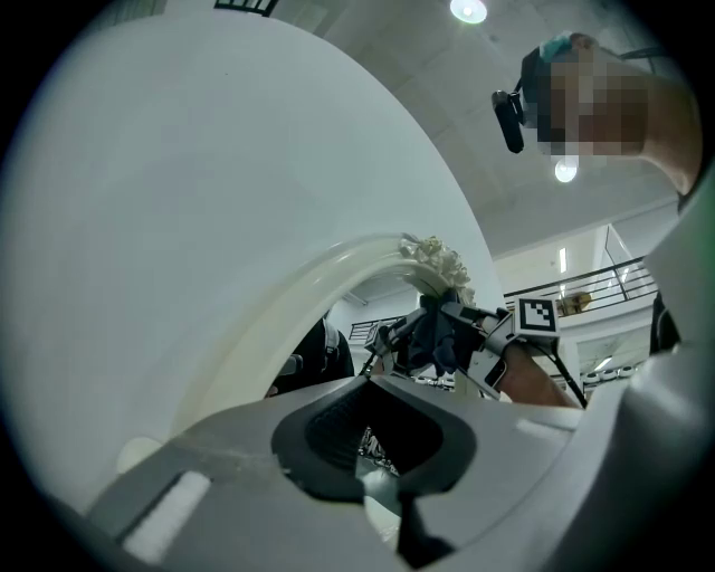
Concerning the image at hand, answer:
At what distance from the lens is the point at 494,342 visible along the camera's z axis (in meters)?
0.188

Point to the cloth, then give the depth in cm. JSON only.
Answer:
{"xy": [441, 334], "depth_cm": 28.0}

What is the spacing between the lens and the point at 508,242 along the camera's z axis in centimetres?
324.9

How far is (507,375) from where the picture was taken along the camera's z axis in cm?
17.3

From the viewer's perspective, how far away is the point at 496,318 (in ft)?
0.701

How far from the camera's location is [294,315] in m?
0.119

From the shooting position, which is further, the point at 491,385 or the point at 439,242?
the point at 439,242

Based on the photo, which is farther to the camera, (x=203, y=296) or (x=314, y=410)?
(x=203, y=296)

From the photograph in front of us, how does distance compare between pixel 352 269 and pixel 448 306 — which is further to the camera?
pixel 448 306

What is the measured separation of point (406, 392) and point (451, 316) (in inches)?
9.09

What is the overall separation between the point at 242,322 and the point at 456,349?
30.3 centimetres

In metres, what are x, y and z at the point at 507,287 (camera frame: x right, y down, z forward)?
(3.471, -0.068, 3.266)

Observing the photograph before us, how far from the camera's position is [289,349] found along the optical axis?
0.378 feet

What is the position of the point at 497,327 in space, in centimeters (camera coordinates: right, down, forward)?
(18.9, 5.2, 19.4)

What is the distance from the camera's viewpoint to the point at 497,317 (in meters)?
0.213

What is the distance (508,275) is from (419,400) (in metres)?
4.868

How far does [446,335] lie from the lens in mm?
274

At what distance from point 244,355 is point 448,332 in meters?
0.294
